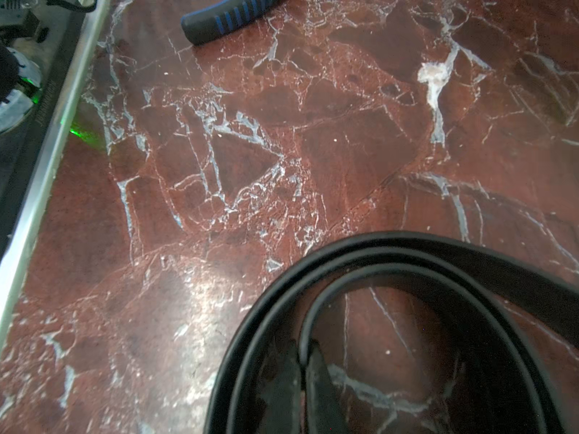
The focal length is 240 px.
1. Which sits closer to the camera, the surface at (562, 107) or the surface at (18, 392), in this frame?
The surface at (18, 392)
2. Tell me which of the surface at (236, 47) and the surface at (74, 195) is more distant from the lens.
The surface at (236, 47)
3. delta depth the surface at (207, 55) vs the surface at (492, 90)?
27 mm
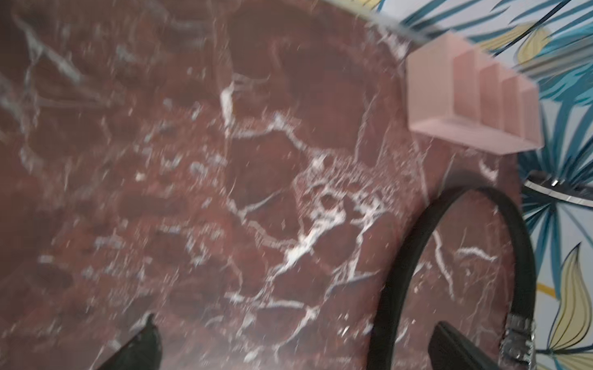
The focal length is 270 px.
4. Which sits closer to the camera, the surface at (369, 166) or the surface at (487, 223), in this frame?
The surface at (369, 166)
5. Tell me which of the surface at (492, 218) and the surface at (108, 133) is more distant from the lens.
The surface at (492, 218)
